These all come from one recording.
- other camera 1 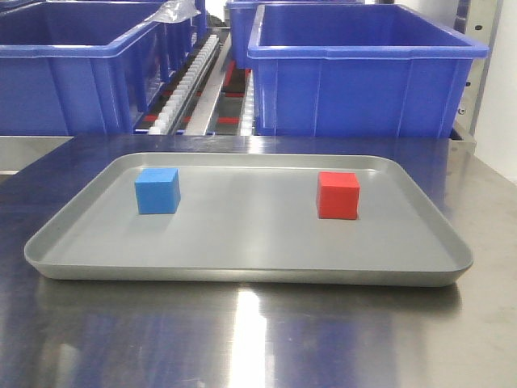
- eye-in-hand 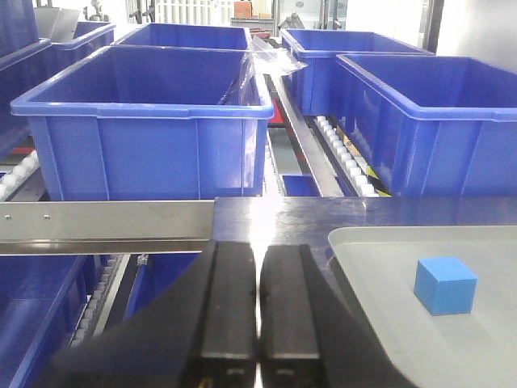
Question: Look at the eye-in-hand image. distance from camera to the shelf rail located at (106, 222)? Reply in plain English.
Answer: 62.1 cm, roughly.

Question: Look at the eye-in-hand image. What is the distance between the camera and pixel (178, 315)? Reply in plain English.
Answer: 8.2 cm or so.

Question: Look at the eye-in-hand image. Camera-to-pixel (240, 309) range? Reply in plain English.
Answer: Maybe 8.8 cm.

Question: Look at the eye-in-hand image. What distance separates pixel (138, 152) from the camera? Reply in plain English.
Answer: Maybe 57.5 cm.

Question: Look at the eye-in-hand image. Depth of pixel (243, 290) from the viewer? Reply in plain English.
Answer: Its depth is about 9.6 cm.

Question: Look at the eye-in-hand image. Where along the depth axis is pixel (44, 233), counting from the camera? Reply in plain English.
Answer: I'd estimate 62.5 cm.

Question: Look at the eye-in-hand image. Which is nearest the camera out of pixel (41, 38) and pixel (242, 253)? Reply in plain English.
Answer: I'd say pixel (242, 253).

